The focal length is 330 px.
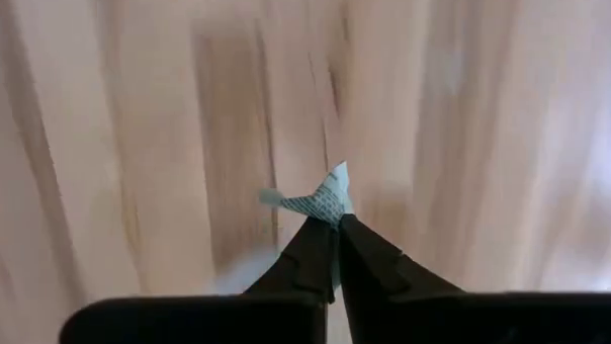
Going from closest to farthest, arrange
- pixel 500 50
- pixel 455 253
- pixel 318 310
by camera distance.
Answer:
pixel 318 310, pixel 500 50, pixel 455 253

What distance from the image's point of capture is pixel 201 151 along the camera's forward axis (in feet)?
0.638

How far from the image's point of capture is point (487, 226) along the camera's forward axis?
8.80 inches

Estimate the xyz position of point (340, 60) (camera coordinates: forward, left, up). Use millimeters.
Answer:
(185, -20, 63)

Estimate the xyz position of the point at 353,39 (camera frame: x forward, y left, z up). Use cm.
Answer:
(18.2, -2.7, 7.4)

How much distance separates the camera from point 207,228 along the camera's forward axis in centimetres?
20.9

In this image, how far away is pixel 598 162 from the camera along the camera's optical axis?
216mm

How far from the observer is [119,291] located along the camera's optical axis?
0.218 m

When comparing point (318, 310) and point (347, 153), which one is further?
point (347, 153)

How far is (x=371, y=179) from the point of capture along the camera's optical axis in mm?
207

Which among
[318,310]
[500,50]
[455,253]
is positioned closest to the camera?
[318,310]

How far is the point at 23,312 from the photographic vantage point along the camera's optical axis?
21.8 cm

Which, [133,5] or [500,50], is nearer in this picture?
[133,5]

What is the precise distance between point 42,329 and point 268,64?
23.4cm

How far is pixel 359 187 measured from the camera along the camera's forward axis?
0.208 metres

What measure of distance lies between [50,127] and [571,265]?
0.356m

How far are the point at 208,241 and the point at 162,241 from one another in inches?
1.16

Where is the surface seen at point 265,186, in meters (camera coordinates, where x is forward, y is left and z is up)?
(0.204, 0.025, -0.009)

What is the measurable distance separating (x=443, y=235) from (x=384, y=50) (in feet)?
0.420

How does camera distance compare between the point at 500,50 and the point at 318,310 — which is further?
the point at 500,50

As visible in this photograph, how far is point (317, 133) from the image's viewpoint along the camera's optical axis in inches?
7.72

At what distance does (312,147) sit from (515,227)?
0.502 ft

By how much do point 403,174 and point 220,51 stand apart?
13.1 centimetres
